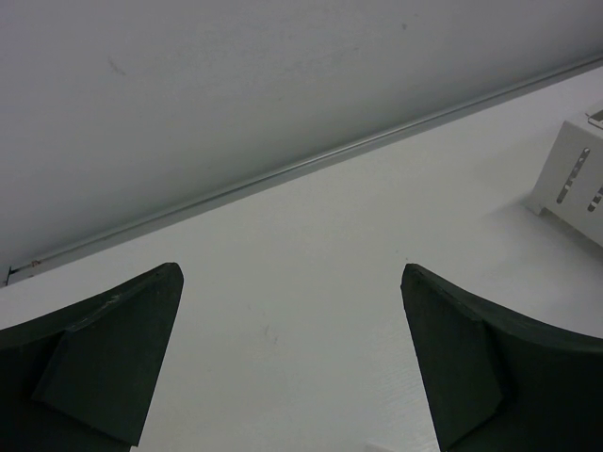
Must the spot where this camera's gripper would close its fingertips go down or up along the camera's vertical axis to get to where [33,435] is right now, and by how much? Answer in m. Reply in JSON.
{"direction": "down", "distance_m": 0.024}

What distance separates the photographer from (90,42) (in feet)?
1.366

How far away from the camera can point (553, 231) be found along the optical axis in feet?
1.403

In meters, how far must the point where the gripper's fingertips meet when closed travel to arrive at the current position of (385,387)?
0.255

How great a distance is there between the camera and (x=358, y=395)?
35.0 centimetres

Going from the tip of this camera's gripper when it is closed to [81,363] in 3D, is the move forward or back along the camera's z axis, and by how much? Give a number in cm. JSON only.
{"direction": "back", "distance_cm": 6.6}

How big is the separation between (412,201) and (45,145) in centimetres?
48.8

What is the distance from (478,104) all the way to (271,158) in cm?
36.3

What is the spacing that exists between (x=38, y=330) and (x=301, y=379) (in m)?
0.320

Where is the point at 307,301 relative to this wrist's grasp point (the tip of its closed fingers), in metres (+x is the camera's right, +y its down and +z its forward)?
(0.010, 0.065, 0.274)

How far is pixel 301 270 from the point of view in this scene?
0.452 metres

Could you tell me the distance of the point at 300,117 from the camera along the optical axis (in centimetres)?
57.0

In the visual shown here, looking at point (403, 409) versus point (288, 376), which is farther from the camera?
point (288, 376)

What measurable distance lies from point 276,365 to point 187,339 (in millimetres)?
112

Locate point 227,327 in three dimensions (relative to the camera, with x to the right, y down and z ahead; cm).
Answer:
(-8.7, 11.0, 42.0)

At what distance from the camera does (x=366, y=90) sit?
576 millimetres

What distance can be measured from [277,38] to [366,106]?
187 mm

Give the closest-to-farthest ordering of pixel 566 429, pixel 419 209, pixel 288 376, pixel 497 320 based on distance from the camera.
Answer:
1. pixel 566 429
2. pixel 497 320
3. pixel 288 376
4. pixel 419 209

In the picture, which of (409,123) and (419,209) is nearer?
(419,209)

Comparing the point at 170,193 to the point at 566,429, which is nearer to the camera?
the point at 566,429

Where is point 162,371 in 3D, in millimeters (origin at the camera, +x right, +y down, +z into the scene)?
(-154, 153, 397)

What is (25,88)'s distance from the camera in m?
0.425

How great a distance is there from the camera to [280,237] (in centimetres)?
49.1

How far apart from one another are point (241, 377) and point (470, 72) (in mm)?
591

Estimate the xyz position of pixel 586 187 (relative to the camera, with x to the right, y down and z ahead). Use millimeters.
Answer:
(289, -44, 372)

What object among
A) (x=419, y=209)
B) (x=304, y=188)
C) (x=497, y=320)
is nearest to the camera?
(x=497, y=320)

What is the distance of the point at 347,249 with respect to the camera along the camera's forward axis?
461mm
